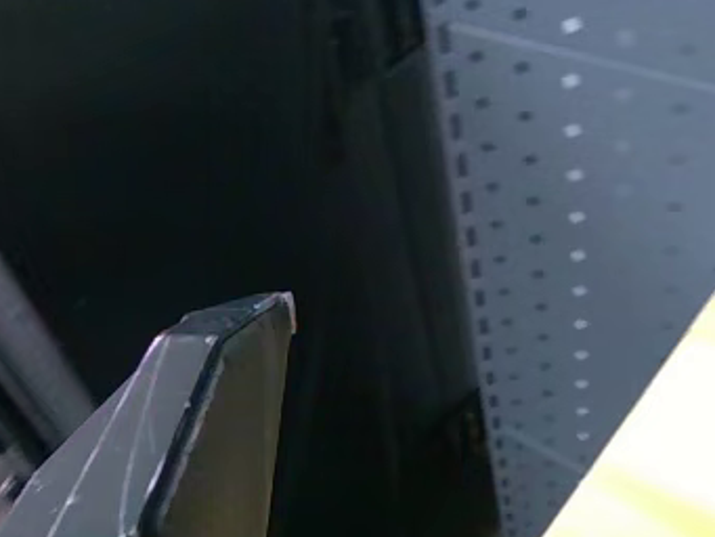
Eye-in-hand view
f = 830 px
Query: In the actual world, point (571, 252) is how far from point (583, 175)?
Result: From point (571, 252) to point (583, 175) it is 6.1 centimetres.
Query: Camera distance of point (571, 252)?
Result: Relative to the camera, point (571, 252) sits at a depth of 45.5 centimetres.
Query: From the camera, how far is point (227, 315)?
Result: The camera sees point (227, 315) at a depth of 9.1 centimetres.
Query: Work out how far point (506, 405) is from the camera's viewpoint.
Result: Looking through the camera, point (506, 405) is about 62.3 centimetres away.
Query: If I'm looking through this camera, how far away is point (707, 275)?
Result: The camera is separated from point (707, 275) by 37.4 centimetres.
